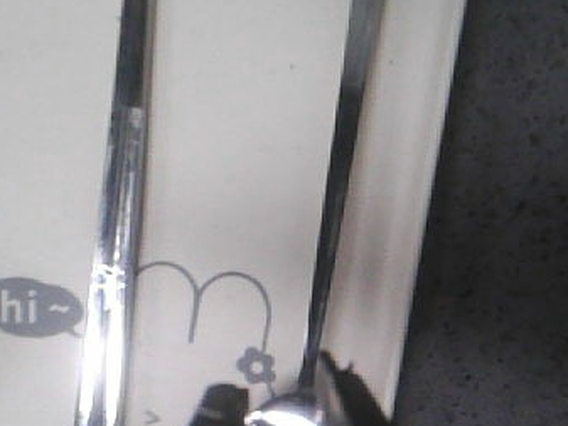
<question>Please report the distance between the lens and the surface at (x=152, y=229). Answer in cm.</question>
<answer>25.0 centimeters.</answer>
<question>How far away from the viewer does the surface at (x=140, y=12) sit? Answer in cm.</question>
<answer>24.5 centimeters.</answer>
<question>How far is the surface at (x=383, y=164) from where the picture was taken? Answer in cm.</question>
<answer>24.3 centimeters.</answer>
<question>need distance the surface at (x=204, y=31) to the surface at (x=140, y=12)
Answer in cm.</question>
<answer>2.0 centimeters.</answer>
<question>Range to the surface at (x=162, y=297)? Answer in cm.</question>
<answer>25.1 centimeters.</answer>
